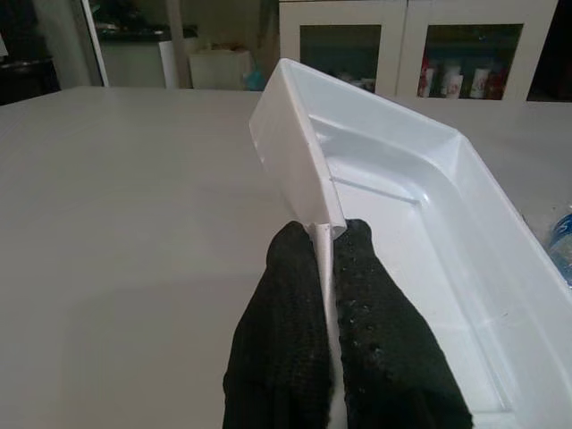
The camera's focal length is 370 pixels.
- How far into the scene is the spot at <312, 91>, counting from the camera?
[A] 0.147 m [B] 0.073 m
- A
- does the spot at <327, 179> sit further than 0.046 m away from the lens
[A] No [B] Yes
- B
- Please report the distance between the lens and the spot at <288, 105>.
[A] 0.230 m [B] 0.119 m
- B
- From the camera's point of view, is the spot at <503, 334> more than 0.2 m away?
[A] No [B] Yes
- A
